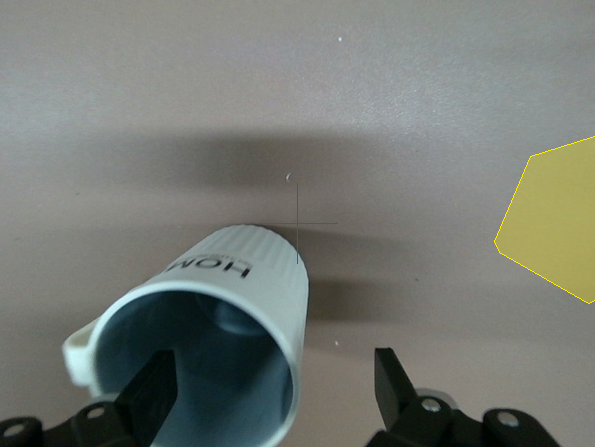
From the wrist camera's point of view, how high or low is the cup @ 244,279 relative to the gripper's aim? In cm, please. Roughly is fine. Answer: Just 4 cm up.
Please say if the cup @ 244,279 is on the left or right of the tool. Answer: Looks like left.
